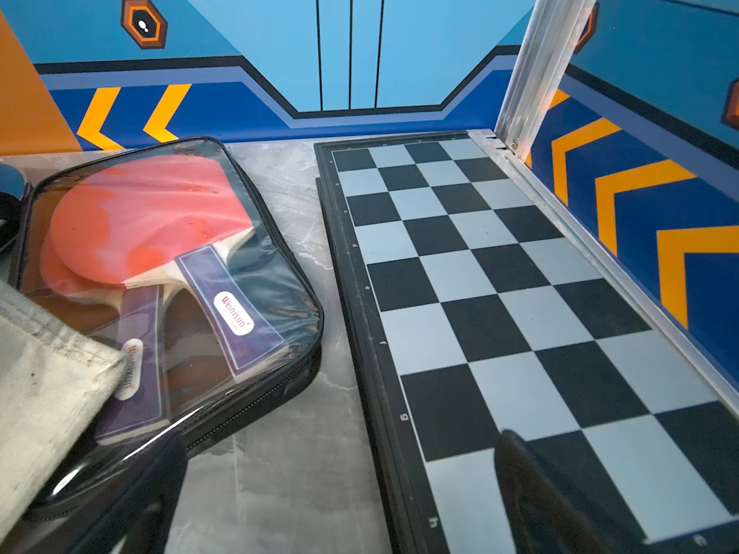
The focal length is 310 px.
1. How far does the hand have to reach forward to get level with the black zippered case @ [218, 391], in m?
0.058 meters
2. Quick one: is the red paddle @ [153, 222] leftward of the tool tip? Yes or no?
Yes
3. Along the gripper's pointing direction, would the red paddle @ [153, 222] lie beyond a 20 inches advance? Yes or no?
No
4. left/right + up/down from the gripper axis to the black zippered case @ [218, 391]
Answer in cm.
Left by 6.6 centimeters, then down by 3.9 centimeters
